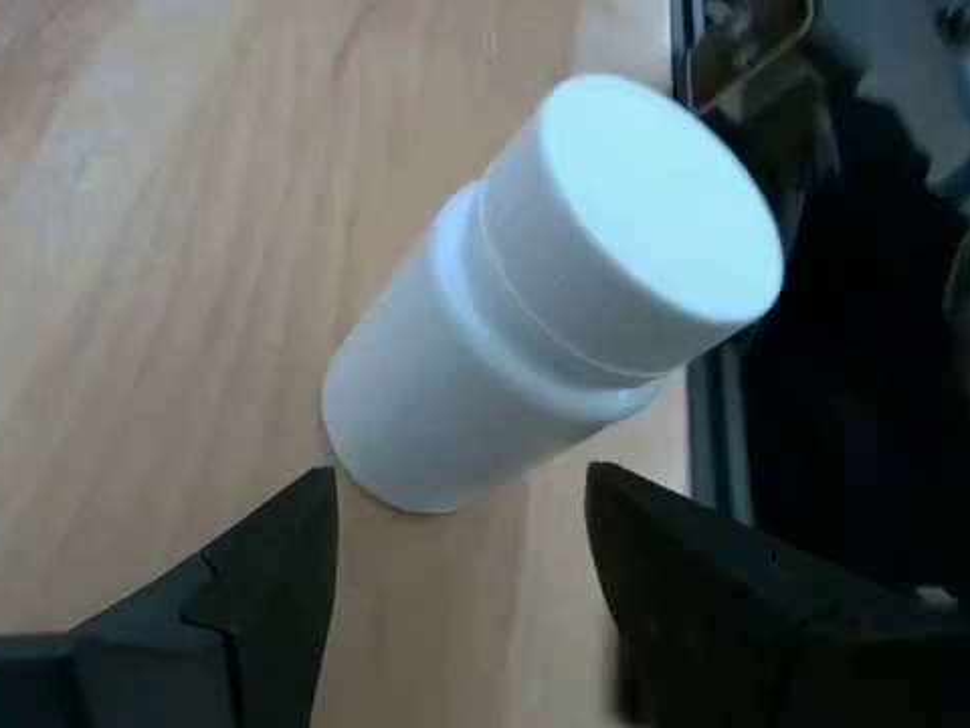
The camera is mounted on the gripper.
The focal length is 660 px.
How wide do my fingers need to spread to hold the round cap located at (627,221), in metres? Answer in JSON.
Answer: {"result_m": 0.033}
